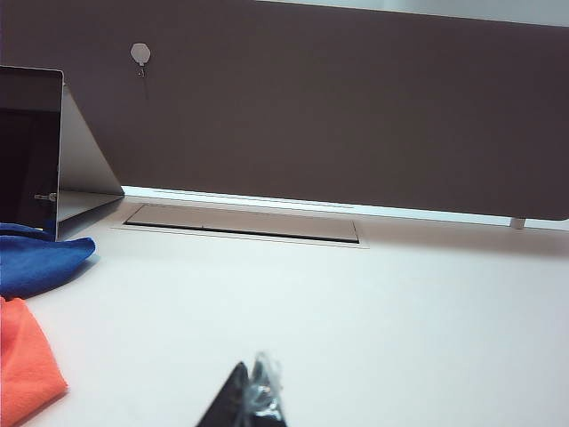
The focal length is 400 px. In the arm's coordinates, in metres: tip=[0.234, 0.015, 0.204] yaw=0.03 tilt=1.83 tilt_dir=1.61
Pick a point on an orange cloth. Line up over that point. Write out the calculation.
Orange cloth: pixel (30, 375)
Spot straight below the gripper: below the image
Gap right in the image: about -0.182 m
Gap up in the image: about 0.177 m
Image right, in the arm's axes = (cos(yaw), sin(yaw)) = (cos(0.03), sin(0.03)) = (1.000, 0.030)
Image up, in the arm's axes = (-sin(yaw), cos(yaw)) = (-0.030, 1.000)
Move = gap right * image right + gap up * image up = -0.182 * (1.000, 0.030) + 0.177 * (-0.030, 1.000) = (-0.187, 0.172) m
Target = tip + move = (0.234, 0.015) + (-0.187, 0.172) = (0.047, 0.187) m
Length of the move = sqrt((-0.187)^2 + 0.172^2) = 0.254 m
Lined up before moving (within 0.02 m)? 0.254 >= 0.02, so no
